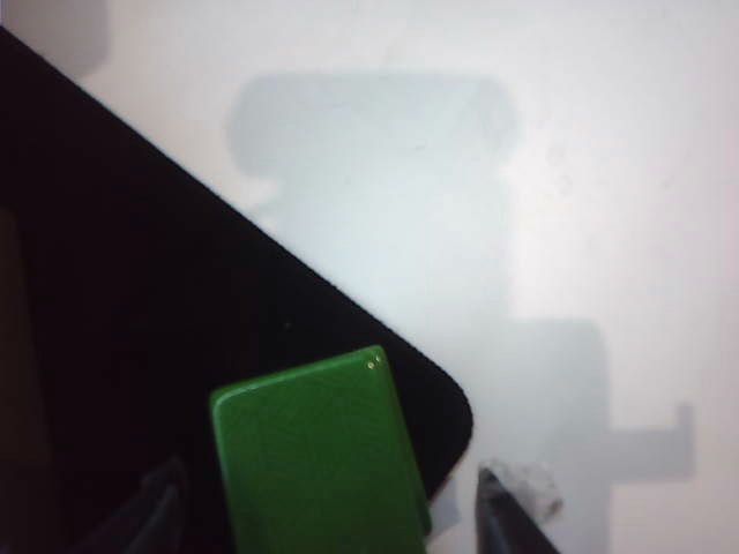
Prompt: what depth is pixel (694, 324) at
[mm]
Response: 154 mm

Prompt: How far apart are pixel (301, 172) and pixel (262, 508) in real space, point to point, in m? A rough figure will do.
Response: 0.09 m

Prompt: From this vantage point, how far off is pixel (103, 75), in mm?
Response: 152 mm

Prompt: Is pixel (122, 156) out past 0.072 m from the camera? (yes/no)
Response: yes

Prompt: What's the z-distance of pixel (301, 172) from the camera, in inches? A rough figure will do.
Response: 6 in

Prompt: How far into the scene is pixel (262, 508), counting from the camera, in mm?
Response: 91 mm

